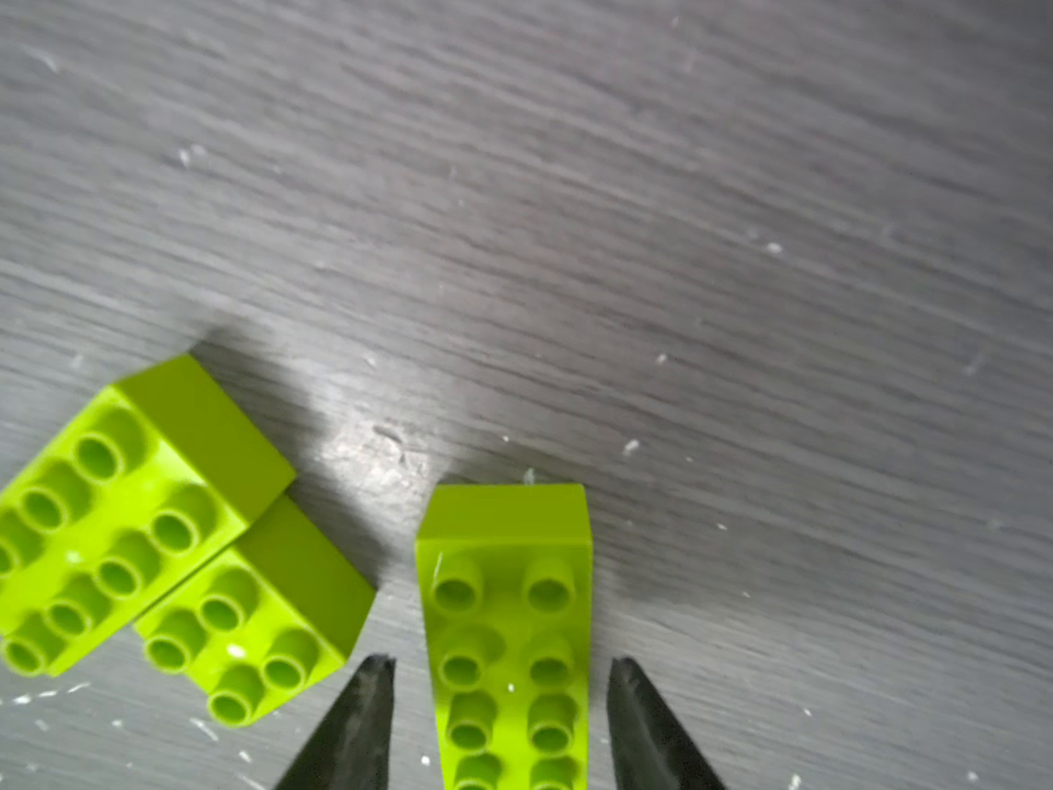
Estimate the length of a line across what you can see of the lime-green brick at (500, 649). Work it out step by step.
Actual span ~ 3.0 cm
Endpoints: (428, 649), (589, 649)
Span in the image = 589 - 428 = 161 px
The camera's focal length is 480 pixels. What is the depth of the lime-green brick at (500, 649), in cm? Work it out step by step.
Depth = focal length * actual span / span in the image = 480 * 3.0 / 161 = 8.9 cm
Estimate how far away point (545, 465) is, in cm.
9.9
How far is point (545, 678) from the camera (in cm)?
9.0
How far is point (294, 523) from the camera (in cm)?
10.2
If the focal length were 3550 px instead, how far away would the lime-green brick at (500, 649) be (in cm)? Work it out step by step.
Depth = focal length * actual span / span in the image = 3550 * 3.0 / 161 = 66.1 cm
